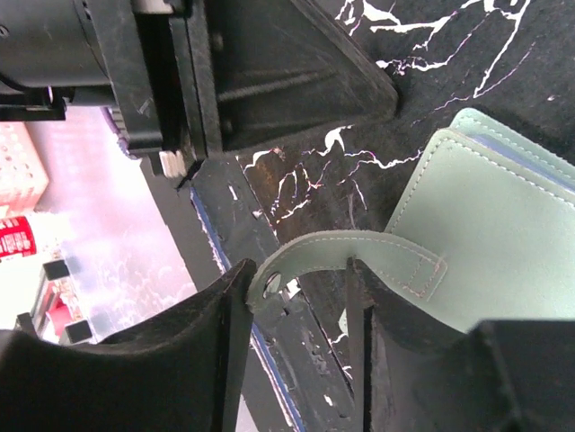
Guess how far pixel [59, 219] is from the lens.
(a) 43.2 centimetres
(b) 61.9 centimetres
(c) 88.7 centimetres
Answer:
(b) 61.9 centimetres
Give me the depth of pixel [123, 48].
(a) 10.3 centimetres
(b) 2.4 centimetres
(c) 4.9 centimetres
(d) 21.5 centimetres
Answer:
(a) 10.3 centimetres
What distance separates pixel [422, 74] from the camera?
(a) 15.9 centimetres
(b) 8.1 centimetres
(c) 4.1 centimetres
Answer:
(a) 15.9 centimetres
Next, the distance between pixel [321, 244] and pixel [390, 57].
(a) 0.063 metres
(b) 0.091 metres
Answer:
(b) 0.091 metres
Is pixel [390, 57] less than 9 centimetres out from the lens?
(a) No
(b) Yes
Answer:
(a) No
